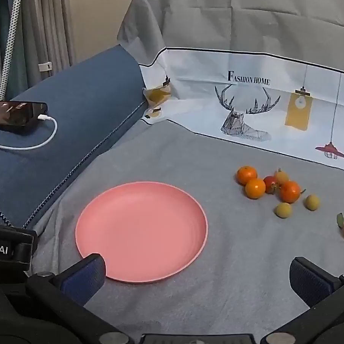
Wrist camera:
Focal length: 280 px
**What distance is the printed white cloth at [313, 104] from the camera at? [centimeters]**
I'd say 69.7 cm.

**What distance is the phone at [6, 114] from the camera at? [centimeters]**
I'd say 38.3 cm.

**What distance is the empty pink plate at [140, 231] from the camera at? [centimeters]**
I'd say 43.5 cm.

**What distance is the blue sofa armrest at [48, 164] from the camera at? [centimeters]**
I'd say 42.3 cm.

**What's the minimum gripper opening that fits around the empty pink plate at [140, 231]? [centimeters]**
The empty pink plate at [140, 231]: about 20.2 cm.

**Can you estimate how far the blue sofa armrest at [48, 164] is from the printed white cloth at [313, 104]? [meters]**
It comes to 0.651 m.

